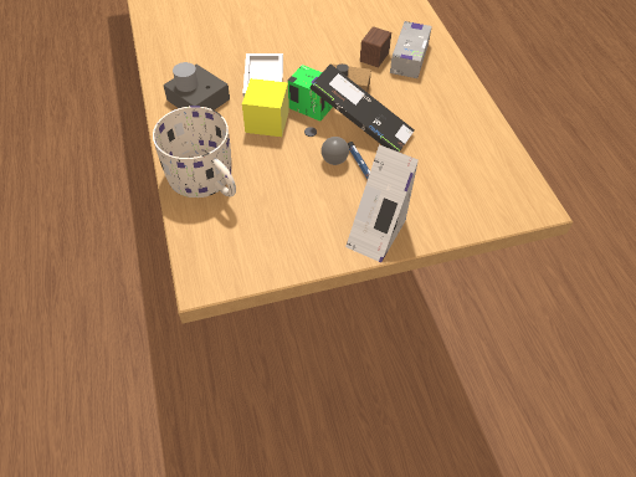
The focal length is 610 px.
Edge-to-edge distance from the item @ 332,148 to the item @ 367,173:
0.4 inches
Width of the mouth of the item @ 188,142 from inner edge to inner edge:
3.7 inches
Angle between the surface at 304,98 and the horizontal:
90 deg
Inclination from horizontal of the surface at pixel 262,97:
0 deg
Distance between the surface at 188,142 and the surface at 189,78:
4.1 inches
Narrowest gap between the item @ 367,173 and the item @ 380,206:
1.1 inches
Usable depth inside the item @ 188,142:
3.1 inches
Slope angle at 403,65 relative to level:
89 deg
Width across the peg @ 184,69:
1.3 inches
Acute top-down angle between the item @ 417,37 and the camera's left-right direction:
73 deg
